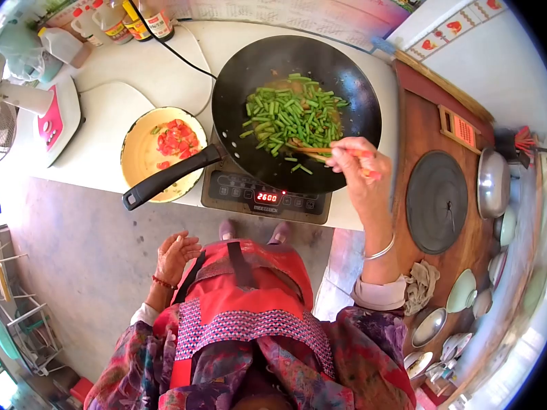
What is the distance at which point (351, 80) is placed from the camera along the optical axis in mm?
367

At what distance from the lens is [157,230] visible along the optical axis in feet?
3.624

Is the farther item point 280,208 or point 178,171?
point 280,208

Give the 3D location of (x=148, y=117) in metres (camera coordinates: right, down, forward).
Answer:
(-0.296, -0.214, 0.410)

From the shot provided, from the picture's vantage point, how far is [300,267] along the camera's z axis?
1.999 ft

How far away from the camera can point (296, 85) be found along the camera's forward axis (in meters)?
0.397

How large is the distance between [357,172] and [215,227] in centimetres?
98.6

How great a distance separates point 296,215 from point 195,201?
236mm

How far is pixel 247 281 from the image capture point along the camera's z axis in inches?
13.87

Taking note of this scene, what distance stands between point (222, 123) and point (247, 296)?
0.933 ft

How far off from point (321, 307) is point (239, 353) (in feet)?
3.511

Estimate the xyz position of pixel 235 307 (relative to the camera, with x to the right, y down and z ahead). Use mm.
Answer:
(-44, 123, 228)

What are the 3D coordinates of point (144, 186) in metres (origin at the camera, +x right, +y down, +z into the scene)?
(-0.195, -0.028, 0.276)

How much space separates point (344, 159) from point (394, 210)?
0.358 m

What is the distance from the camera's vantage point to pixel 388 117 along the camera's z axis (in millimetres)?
502

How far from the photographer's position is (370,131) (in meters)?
0.375

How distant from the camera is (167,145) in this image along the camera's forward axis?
440 mm

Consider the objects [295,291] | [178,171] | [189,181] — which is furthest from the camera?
[189,181]

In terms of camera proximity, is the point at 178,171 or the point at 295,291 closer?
the point at 178,171

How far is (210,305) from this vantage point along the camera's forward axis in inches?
10.08

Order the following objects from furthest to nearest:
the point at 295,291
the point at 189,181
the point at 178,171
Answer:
the point at 189,181, the point at 295,291, the point at 178,171

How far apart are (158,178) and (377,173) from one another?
0.303m
